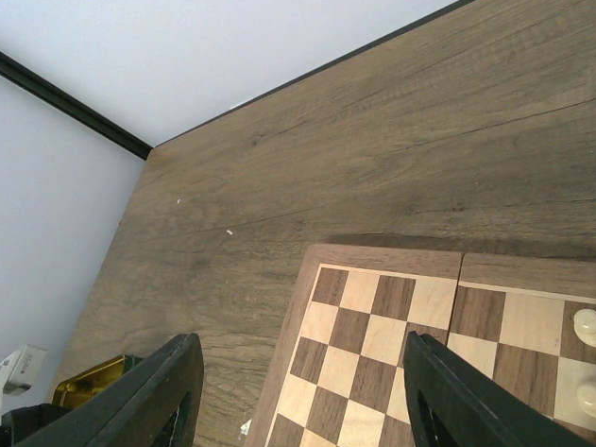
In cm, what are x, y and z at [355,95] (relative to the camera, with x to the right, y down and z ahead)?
(6.9, -15.4, 44.2)

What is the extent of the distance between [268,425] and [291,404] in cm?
2.7

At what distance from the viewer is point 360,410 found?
250mm

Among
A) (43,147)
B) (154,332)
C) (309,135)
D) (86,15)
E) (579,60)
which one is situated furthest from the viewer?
(43,147)

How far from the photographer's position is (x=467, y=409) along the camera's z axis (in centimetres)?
6.0

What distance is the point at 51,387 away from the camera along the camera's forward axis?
2.165 ft

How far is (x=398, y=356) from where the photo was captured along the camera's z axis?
249 mm

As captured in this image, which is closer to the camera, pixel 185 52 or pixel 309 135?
pixel 309 135

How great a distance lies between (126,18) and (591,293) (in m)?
0.640

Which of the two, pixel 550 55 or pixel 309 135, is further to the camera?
pixel 309 135

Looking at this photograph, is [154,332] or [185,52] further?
[185,52]

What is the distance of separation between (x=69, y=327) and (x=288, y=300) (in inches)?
22.94

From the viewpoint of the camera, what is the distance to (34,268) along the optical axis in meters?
0.692

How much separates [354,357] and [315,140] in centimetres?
27.5

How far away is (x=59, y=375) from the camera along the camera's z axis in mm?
633

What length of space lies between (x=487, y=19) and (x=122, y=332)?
0.617 meters

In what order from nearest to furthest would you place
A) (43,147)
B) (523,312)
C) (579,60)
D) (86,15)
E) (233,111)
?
1. (523,312)
2. (579,60)
3. (86,15)
4. (233,111)
5. (43,147)

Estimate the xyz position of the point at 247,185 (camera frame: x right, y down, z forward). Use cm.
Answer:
(-6.9, -5.2, 50.7)

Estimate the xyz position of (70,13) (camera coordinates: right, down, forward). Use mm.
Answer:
(-348, -321, 556)

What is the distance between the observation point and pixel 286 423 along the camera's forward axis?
0.927ft

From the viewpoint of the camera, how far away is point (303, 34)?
0.508 m

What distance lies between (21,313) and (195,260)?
0.416m

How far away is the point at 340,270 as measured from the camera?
1.024 feet
